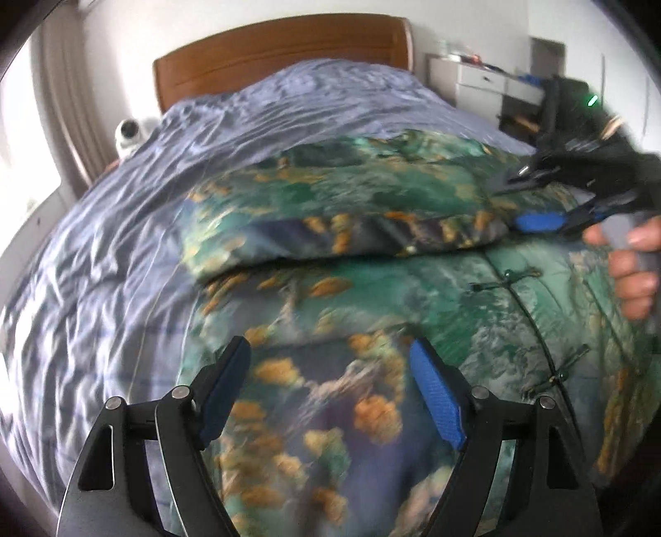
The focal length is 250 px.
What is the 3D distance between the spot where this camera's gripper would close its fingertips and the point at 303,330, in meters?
0.017

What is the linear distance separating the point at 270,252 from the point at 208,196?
115 millimetres

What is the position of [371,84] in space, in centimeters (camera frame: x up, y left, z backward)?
(101.4, -23.4, -108.0)

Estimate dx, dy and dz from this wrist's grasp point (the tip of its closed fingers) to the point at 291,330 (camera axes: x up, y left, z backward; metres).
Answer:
(0.003, 0.020, -0.011)

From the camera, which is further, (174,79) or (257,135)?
(174,79)

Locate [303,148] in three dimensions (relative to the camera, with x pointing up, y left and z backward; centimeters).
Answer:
(19.9, 3.9, -37.0)

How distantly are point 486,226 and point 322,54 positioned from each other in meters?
1.806

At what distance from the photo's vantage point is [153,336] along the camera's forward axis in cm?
16.7

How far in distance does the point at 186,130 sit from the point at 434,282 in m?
1.211

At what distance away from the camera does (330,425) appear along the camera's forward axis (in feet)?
0.333

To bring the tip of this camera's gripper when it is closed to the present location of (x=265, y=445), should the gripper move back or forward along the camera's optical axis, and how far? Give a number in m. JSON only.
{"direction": "back", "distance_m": 0.035}

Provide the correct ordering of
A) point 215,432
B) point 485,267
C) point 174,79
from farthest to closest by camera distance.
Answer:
point 174,79 > point 485,267 > point 215,432

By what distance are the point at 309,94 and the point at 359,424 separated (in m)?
1.397

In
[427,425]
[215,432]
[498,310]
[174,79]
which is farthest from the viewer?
[174,79]

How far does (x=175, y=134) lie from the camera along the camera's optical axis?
896 mm

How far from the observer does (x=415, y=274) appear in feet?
0.559

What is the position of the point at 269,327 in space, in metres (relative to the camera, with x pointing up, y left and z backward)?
(-0.031, 0.034, -0.143)

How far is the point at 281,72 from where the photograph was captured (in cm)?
118.0

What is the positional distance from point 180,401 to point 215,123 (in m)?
1.108

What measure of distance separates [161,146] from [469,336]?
1.104 metres

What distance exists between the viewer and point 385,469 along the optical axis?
0.085m

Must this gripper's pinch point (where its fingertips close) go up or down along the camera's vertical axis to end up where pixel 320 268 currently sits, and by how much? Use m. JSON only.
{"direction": "up", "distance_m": 0.039}

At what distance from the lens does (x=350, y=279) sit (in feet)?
0.560

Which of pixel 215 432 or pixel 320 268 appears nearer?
pixel 215 432

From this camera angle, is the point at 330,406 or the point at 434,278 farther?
the point at 434,278

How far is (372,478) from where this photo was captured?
3.23 inches

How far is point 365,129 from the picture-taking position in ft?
1.739
